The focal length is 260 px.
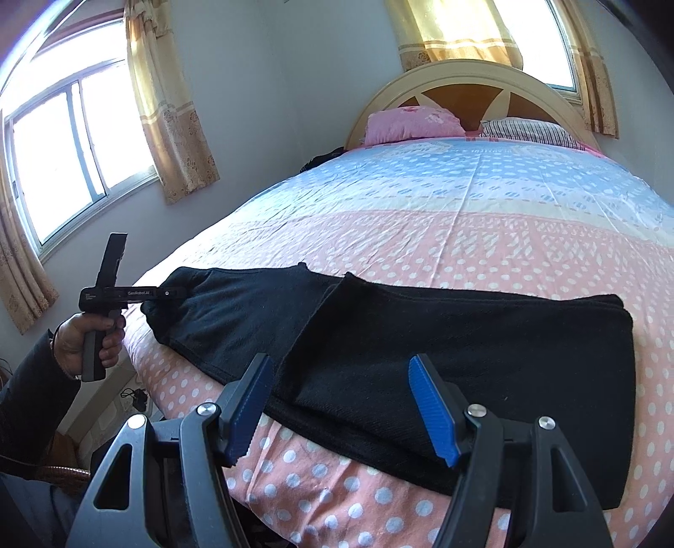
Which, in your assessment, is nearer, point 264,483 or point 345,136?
point 264,483

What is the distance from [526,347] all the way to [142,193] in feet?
5.426

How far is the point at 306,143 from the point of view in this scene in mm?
2018

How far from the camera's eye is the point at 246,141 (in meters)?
1.579

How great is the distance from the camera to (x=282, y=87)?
1.731 m

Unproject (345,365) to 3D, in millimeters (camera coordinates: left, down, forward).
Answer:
(-4, 53, 181)

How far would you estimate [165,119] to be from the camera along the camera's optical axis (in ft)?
3.122

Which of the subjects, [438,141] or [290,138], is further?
[290,138]

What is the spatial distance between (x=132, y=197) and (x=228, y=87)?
41.97 inches

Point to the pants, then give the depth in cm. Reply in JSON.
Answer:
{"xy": [463, 345], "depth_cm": 16.5}

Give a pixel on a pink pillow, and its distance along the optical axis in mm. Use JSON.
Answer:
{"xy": [415, 124], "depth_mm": 1155}

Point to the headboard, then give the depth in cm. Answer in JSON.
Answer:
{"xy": [463, 84], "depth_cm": 113.0}

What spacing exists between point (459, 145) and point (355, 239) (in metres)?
0.921

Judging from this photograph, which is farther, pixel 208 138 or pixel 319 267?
pixel 208 138

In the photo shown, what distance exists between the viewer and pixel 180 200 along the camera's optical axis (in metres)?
1.271

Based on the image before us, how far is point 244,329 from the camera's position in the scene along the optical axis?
25.5 centimetres

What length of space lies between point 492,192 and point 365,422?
0.469 metres

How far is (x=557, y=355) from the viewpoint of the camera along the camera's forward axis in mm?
127

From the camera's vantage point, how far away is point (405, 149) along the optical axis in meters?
1.023

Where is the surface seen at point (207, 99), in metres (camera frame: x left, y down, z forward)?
(0.899, -1.297, 1.223)

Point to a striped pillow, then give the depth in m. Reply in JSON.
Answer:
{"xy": [533, 130], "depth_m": 0.890}
